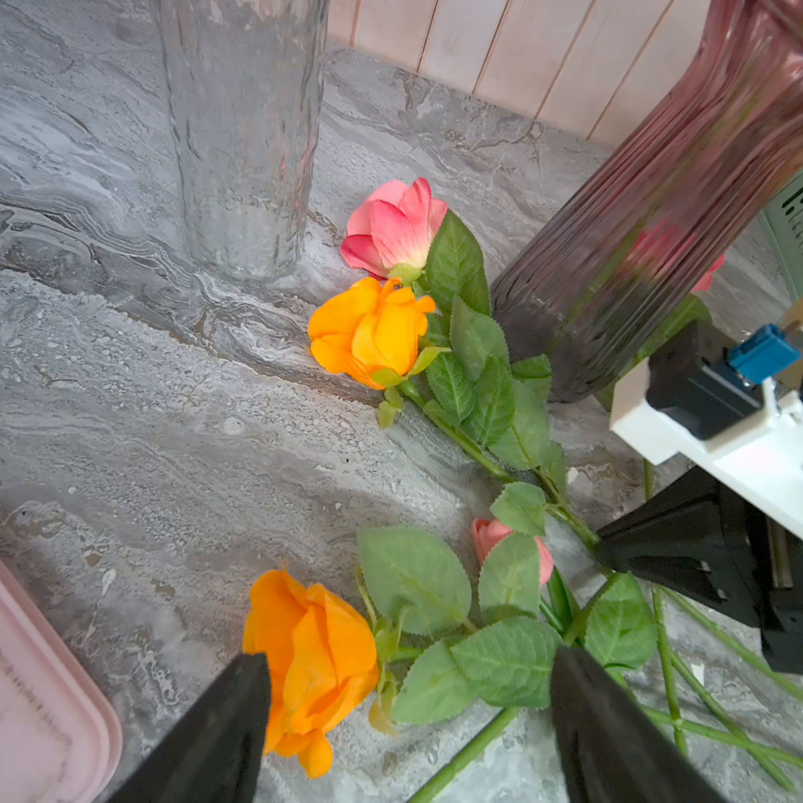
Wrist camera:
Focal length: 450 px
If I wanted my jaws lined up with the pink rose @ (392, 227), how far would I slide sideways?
left by 1 cm
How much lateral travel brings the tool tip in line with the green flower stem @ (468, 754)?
right by 3 cm
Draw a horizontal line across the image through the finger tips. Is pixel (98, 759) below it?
yes
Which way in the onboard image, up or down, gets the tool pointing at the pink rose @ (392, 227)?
up
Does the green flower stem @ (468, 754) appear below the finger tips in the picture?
yes
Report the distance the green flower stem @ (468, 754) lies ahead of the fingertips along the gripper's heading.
approx. 5 cm
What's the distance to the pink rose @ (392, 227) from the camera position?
approx. 28 cm
